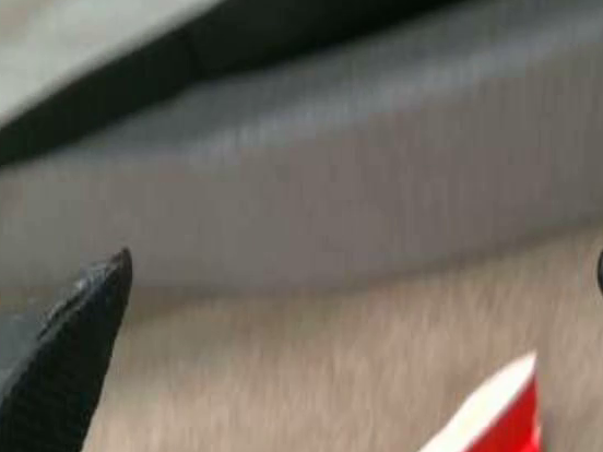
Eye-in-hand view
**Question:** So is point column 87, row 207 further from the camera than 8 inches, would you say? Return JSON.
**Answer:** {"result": true}

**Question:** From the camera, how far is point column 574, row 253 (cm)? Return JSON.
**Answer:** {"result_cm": 43.7}

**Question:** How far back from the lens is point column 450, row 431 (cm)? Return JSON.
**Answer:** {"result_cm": 34.5}

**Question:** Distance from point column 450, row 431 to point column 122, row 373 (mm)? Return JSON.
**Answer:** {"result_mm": 360}

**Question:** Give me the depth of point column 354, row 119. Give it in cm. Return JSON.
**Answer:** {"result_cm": 38.6}

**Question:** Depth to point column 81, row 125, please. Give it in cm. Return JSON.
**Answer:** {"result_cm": 41.7}

